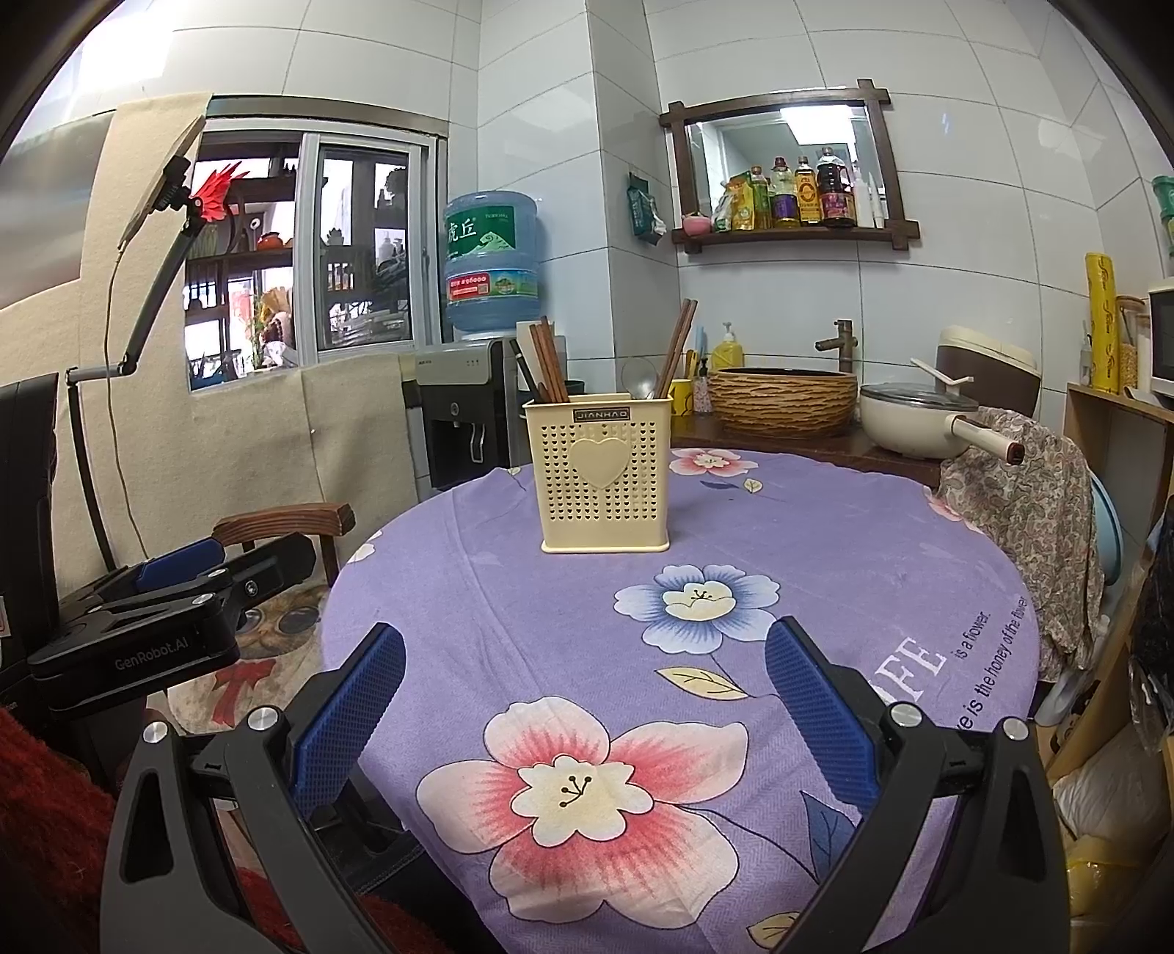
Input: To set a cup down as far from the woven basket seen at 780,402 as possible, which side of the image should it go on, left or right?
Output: left
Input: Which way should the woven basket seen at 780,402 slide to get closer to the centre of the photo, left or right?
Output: left
